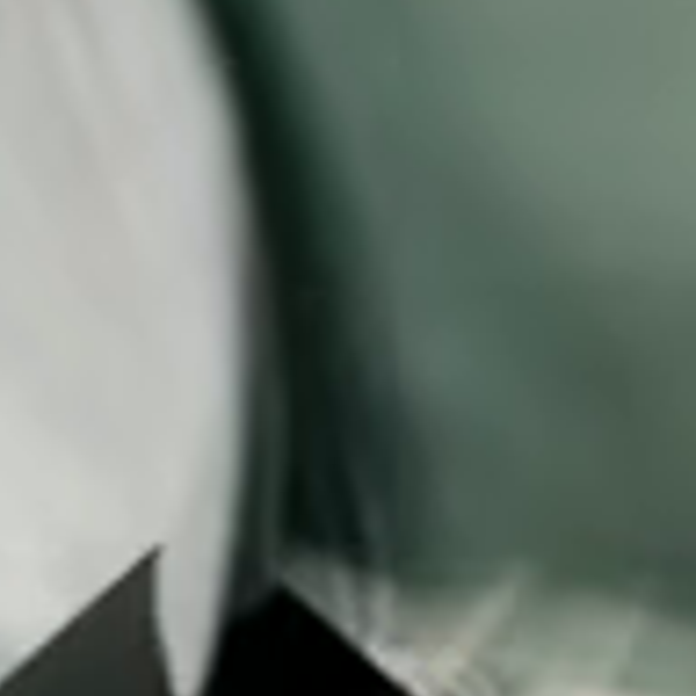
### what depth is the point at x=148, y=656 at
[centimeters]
15.9 centimeters

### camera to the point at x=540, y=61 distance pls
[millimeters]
117 millimeters

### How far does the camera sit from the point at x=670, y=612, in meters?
0.147 meters

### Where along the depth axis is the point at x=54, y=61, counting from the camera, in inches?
5.8 inches

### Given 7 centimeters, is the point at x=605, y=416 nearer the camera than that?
No

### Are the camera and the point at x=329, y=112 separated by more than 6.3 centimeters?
Yes

